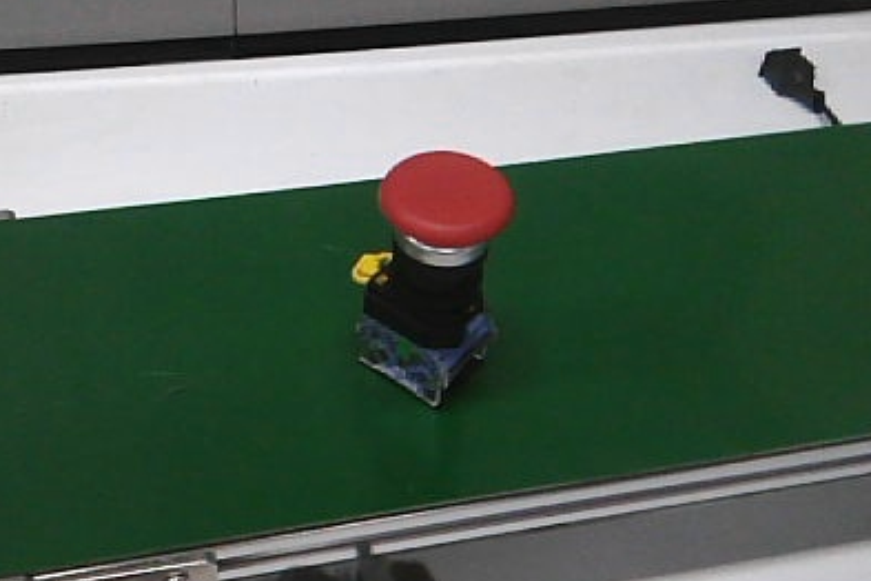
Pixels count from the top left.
The segment joining the red button at 446,198 and the green conveyor belt at 96,386 has a length of 132 mm.
To fit around the red button at 446,198, the fingers should spread 37 mm.
Comparing the green conveyor belt at 96,386 and the red button at 446,198, the smaller distance from the camera belongs to the red button.
